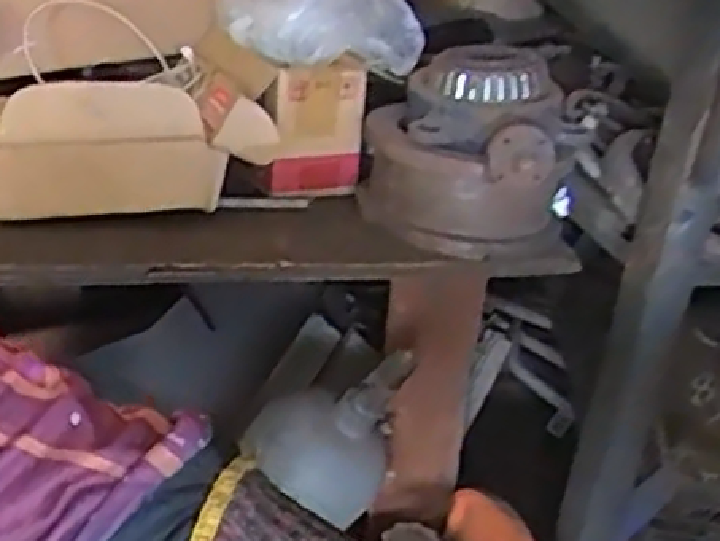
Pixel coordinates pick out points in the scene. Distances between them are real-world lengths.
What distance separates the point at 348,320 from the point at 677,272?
0.50 meters

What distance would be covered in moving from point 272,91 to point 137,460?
773 mm

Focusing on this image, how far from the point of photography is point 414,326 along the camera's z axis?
1050 millimetres

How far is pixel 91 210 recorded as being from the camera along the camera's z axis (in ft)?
3.17

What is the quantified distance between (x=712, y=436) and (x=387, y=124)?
1.882 feet

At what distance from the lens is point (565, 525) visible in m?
1.14

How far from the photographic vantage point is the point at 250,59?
42.65 inches

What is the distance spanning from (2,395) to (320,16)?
34.47 inches

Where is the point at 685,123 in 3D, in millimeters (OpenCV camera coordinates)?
(308, -139, 954)

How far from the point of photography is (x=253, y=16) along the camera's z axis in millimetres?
1175

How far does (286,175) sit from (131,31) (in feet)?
0.81

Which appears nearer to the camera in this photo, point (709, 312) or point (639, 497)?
point (639, 497)

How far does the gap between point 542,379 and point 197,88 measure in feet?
2.16

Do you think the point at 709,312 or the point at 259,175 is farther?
the point at 709,312

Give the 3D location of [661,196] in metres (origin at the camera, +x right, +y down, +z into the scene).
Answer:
(0.302, -0.074, 1.008)

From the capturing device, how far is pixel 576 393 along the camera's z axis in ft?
4.62

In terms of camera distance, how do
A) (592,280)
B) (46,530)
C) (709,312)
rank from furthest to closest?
(592,280) → (709,312) → (46,530)

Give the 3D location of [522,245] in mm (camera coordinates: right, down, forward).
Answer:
(165, -25, 1030)

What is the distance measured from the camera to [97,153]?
0.98 m

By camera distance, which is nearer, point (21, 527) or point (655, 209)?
point (21, 527)

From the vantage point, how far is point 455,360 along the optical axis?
3.687 feet

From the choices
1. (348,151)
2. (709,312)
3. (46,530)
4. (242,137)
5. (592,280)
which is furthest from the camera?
(592,280)

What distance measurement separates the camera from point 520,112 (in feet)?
3.25
